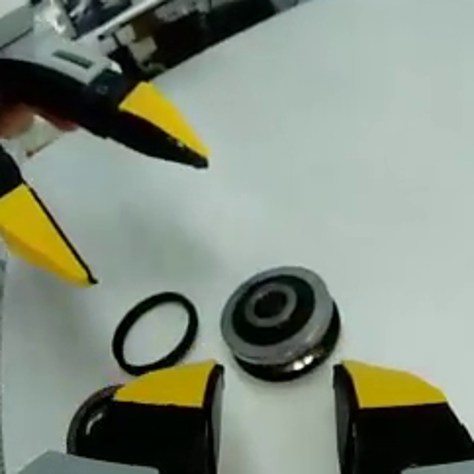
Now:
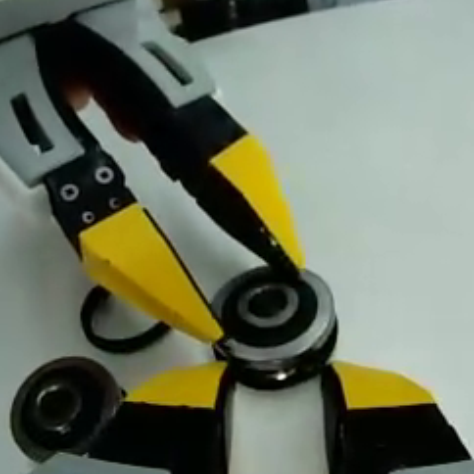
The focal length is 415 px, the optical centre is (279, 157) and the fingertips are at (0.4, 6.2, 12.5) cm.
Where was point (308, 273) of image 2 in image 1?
[303, 270]
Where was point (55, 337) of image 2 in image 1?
[94, 373]
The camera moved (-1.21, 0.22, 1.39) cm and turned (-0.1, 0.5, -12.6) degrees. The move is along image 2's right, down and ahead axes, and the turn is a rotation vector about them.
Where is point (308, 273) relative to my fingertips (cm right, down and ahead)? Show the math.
Same point in image 1: (303, 270)
Lens distortion: small
Without the rotation = (303, 270) rotated by (0.1, -0.5, 12.6) degrees = (274, 271)
Shift in x = 274 - 308 = -34 px
Pixels from centre = 274 - 279 = -5 px
Depth = (focal length * move right - pixels from centre * move ahead) / shift = (415 * (-1.21) - (-5) * 1.39) / (-34) = (-502.15 - (-6.95)) / (-34) = -495.2 / (-34) = 14.6 cm
Right of the camera = (x - centre x) * depth / focal length = (308 - 279) * 14.6 / 415 = 1.0 cm
Down from the camera = (y - centre y) * depth / focal length = (273 - 157) * 14.6 / 415 = 4.1 cm
From the fingertips = (right, down, depth) - fingertips = (1.0, 4.1, 14.6) - (0.4, 6.2, 12.5) = (0.6, -2.1, 2.1) cm
Would closing now pinch that exact spot? no
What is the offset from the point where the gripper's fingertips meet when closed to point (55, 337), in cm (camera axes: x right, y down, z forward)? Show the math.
Same point in image 1: (94, 373)
Lens distortion: significant, but it mostly cancels in the depth
Without the rotation = (94, 373) rotated by (0.1, -0.5, 12.6) degrees = (47, 327)
Shift in y = 327 - 337 = -10 px
Pixels from centre = 327 - 157 = 170 px
Depth = (focal length * move down - pixels from centre * move ahead) / shift = (415 * 0.22 - 170 * 1.39) / (-10) = (91.3 - 236.3) / (-10) = -145 / (-10) = 14.5 cm
Right of the camera ~ -9.4 cm
Down from the camera ~ 7.6 cm
From the fingertips = (right, down, depth) - fingertips = (-9.4, 7.6, 14.5) - (0.4, 6.2, 12.5) = (-9.8, 1.4, 2.0) cm
Would closing now pinch that exact spot? no
